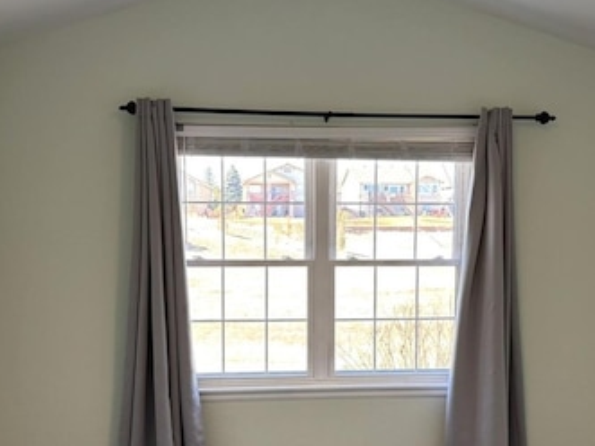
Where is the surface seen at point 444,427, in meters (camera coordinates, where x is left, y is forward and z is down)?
(-0.82, 3.51, 1.13)

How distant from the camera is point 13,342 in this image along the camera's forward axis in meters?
3.29

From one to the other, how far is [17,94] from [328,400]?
226 centimetres

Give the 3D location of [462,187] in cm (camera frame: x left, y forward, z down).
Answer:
(-92, 363, -19)

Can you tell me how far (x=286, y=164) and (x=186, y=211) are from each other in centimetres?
60

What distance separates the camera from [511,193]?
3.45 metres

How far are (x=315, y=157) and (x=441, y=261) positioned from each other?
3.04ft

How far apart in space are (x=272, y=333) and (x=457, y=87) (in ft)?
5.49

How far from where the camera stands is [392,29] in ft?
11.6

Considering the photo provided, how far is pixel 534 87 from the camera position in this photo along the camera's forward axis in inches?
141

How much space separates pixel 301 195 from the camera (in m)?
3.56

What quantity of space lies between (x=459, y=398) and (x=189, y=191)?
182 centimetres

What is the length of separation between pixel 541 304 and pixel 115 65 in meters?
2.61

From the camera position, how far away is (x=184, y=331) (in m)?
3.23

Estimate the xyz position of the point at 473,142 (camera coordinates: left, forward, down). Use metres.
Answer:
(-0.94, 3.51, -0.42)

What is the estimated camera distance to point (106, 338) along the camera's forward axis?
10.9ft

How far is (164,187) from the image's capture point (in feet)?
10.6

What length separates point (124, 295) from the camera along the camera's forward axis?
334 cm
